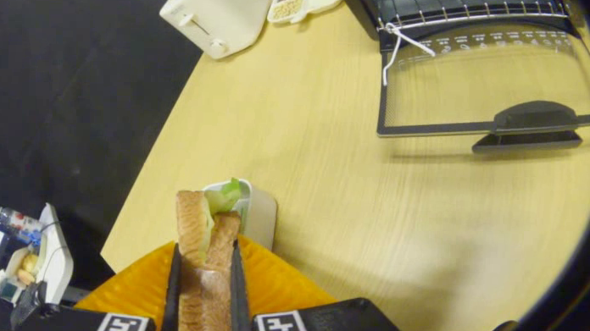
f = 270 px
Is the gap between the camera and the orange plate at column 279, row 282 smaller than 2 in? No
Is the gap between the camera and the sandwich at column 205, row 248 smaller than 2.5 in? No
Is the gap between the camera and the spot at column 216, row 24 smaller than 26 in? Yes
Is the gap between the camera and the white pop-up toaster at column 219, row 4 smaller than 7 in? No
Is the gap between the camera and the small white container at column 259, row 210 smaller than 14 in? Yes
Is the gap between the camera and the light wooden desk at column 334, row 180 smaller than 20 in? Yes
